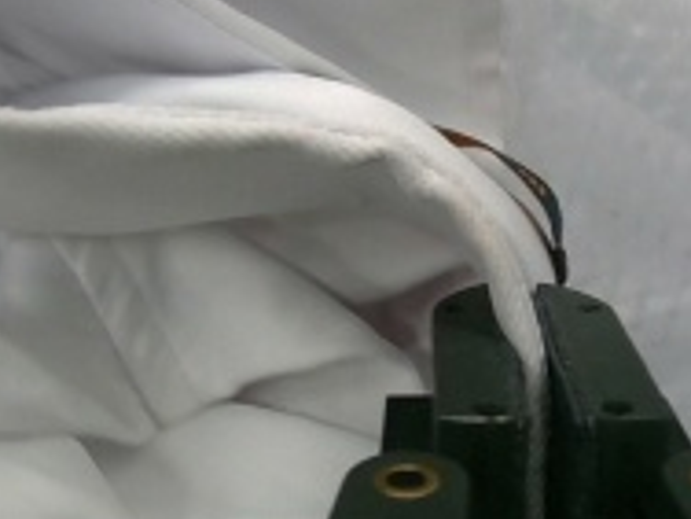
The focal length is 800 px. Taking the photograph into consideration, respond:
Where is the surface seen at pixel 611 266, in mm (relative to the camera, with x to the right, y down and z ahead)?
(62, 2, 181)

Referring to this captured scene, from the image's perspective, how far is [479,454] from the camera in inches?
2.92

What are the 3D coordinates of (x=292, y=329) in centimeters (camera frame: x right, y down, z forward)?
(-0.8, 1.1, 12.4)

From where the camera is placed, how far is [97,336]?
0.460 ft

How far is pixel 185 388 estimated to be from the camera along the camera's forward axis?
0.14 metres

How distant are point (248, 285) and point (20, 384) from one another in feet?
0.14

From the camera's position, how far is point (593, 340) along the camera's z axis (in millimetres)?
86

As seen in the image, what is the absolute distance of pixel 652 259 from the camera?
18.0 cm

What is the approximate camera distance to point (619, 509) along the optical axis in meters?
0.07

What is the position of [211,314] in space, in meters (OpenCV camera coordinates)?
(-0.021, 0.009, 0.131)

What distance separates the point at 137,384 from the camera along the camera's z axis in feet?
0.45

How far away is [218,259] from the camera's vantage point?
0.13 metres

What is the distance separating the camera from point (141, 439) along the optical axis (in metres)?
0.14
